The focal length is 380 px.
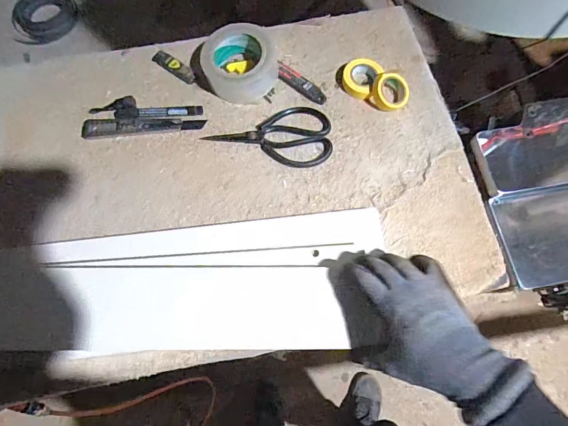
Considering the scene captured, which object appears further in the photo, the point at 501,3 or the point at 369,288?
the point at 501,3

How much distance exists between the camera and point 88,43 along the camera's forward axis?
5.817 feet

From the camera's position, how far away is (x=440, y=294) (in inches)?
14.72

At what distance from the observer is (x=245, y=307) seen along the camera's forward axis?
0.480 metres

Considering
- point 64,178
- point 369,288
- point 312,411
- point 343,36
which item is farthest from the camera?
point 312,411

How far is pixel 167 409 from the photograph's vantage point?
127.1 cm

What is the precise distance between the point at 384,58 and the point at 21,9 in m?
1.727

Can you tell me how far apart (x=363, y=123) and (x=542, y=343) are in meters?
1.301

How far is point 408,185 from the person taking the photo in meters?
0.545

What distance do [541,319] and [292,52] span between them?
1297mm

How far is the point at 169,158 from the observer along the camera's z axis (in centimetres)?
55.8

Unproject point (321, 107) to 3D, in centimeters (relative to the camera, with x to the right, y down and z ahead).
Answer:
(5.8, -16.4, 58.6)

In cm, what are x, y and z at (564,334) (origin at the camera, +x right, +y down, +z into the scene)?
(102.3, 44.4, 137.4)

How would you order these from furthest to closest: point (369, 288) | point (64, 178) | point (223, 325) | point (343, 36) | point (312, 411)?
point (312, 411) > point (343, 36) > point (64, 178) > point (223, 325) > point (369, 288)

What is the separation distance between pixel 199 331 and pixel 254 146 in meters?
0.273

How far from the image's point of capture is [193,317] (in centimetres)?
48.3

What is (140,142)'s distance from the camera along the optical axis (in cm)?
56.6

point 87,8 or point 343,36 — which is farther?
point 87,8

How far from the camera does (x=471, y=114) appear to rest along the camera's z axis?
121.0 centimetres

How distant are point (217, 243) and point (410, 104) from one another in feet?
1.200

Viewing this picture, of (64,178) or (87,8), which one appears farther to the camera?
(87,8)

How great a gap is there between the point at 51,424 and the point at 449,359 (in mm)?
1385

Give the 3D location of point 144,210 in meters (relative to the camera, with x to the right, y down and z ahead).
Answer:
(-0.198, -0.003, 0.534)
